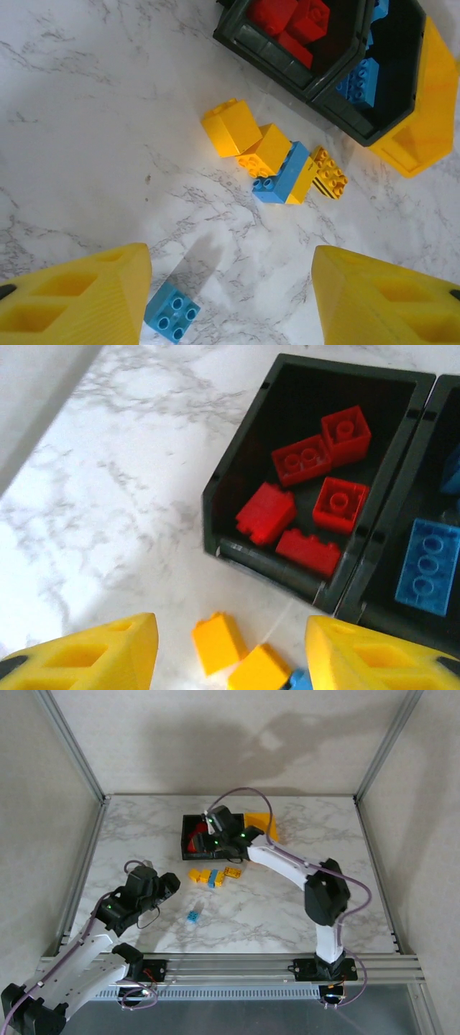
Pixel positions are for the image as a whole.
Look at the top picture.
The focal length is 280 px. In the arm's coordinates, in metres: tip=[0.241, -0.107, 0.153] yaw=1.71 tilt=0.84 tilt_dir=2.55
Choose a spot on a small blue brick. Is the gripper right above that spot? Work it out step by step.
Small blue brick: at (172, 313)
Where the gripper would land: (118, 220)
Gap right in the image ≈ 0.037 m
Gap up in the image ≈ -0.070 m
Image right, in the arm's axes = (cos(yaw), sin(yaw)) = (cos(1.71), sin(1.71)) = (-0.139, 0.990)
Image up, in the arm's axes = (-sin(yaw), cos(yaw)) = (-0.990, -0.139)
Move = gap right × image right + gap up × image up = 0.037 × (-0.139, 0.990) + (-0.070) × (-0.990, -0.139) = (0.064, 0.046) m
Target = tip + move = (0.241, -0.107) + (0.064, 0.046) = (0.305, -0.061) m
Distance to move = √(0.064² + 0.046²) = 0.079 m
Lined up (within 0.02 m)? 0.079 ≥ 0.02, so no
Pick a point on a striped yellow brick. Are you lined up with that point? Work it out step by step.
Striped yellow brick: at (328, 172)
Where the gripper would land: (118, 220)
Gap right in the image ≈ 0.219 m
Gap up in the image ≈ 0.045 m
Image right, in the arm's axes = (cos(yaw), sin(yaw)) = (cos(1.71), sin(1.71)) = (-0.139, 0.990)
Image up, in the arm's axes = (-sin(yaw), cos(yaw)) = (-0.990, -0.139)
Move = gap right × image right + gap up × image up = 0.219 × (-0.139, 0.990) + 0.045 × (-0.990, -0.139) = (-0.075, 0.211) m
Target = tip + move = (0.241, -0.107) + (-0.075, 0.211) = (0.166, 0.104) m
Distance to move = √((-0.075)² + 0.211²) = 0.224 m
Lined up (within 0.02 m)? 0.224 ≥ 0.02, so no
